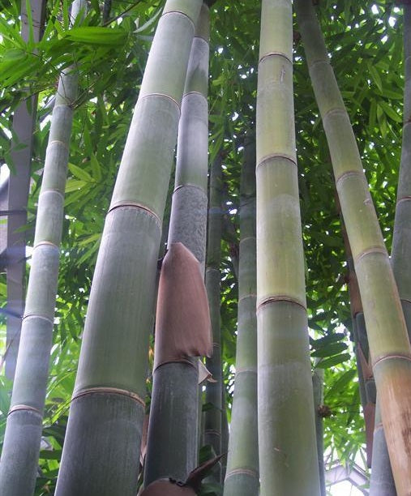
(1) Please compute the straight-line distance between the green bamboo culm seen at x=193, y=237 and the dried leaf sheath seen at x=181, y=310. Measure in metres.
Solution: 0.331
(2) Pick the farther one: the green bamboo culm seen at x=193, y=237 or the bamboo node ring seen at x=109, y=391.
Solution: green bamboo culm
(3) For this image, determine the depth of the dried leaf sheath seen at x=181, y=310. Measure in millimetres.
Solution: 2172
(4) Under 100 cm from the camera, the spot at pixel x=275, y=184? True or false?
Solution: false
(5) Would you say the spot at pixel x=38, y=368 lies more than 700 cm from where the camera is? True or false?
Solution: false
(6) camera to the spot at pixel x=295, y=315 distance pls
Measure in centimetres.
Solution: 223.0
